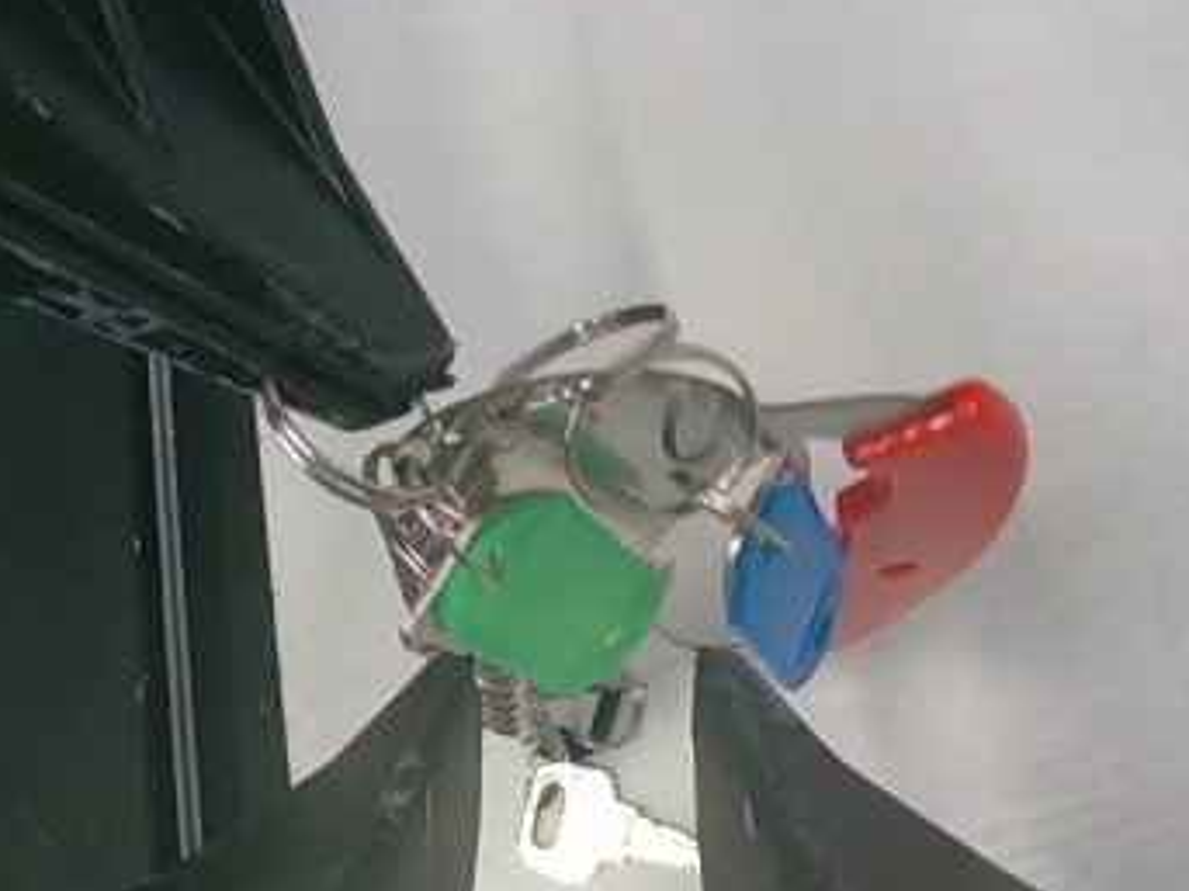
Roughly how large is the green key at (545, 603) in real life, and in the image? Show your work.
Actual size ≈ 2.1 cm
Endpoints: (500, 665), (602, 529)
Apparent size = √((602 − 500)² + (665 − 529)²) = 170 px
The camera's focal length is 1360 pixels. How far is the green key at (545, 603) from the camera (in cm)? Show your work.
Distance = focal length × actual size / apparent size = 1360 × 2.1 / 170 = 16.8 cm
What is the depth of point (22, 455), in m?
0.373
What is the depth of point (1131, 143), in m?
0.297
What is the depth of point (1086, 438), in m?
0.281
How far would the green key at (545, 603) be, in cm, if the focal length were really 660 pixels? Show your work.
Distance = focal length × actual size / apparent size = 660 × 2.1 / 170 = 8.2 cm
